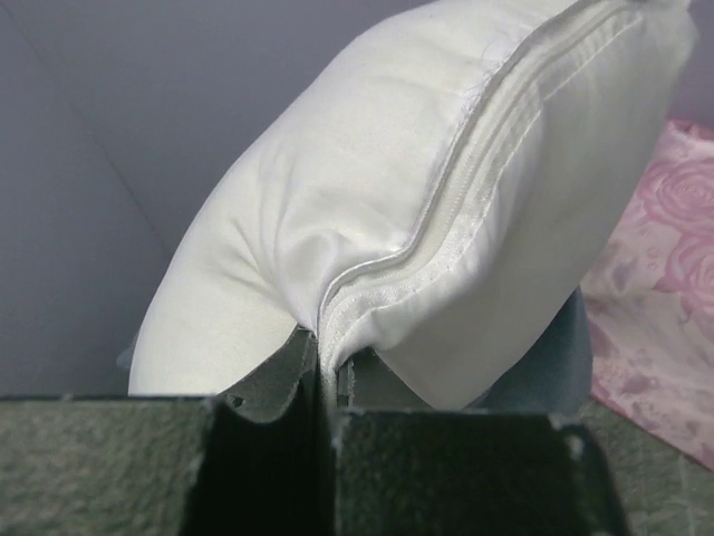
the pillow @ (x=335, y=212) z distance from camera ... 13.6 centimeters
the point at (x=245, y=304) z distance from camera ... 15.1 centimeters
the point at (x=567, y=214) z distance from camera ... 17.3 centimeters
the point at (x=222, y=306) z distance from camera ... 15.4 centimeters
